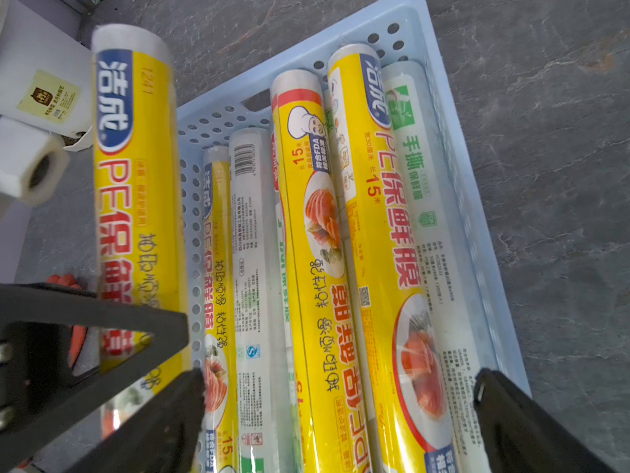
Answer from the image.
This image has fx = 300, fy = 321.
<question>Align with the light-blue basket located at (411, 12): left or right?</question>
<answer>right</answer>
<question>How far is it, along the gripper's heading, from the fingertips to the light-blue basket located at (411, 12)? [m]</question>
<answer>0.175</answer>
<question>you need to point at the light-blue basket located at (411, 12) - up or down in your camera picture?</question>
<answer>up</answer>
